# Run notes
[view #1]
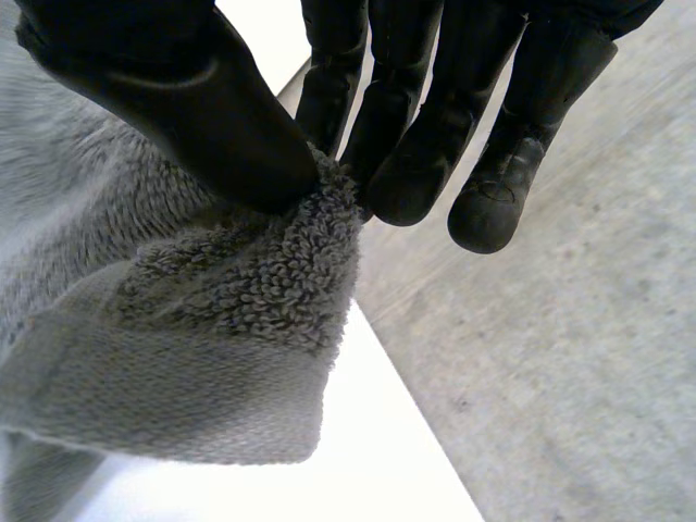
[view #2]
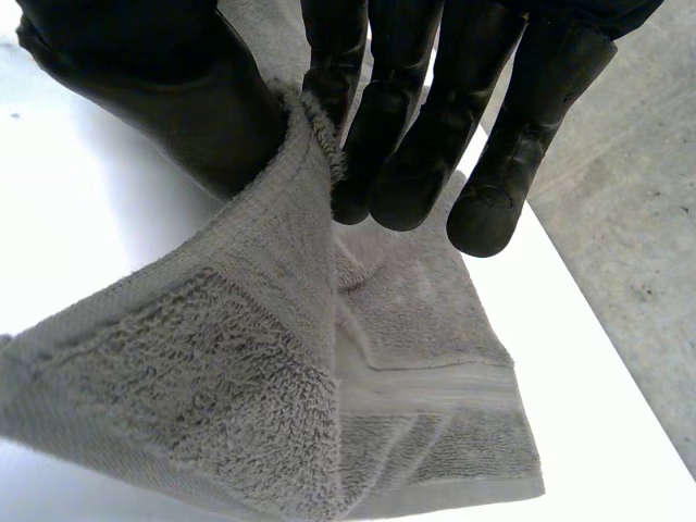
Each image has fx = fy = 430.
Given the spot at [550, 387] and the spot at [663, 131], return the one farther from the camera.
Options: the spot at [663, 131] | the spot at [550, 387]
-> the spot at [663, 131]
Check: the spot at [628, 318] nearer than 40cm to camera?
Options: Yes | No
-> No
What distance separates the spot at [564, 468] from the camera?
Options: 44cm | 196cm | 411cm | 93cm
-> 44cm
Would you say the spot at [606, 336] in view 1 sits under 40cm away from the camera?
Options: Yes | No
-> No
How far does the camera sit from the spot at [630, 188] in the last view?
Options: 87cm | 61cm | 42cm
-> 61cm
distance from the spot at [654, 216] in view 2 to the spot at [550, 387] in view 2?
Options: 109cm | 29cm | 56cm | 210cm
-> 29cm
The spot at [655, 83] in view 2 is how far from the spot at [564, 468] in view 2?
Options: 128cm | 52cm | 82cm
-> 52cm
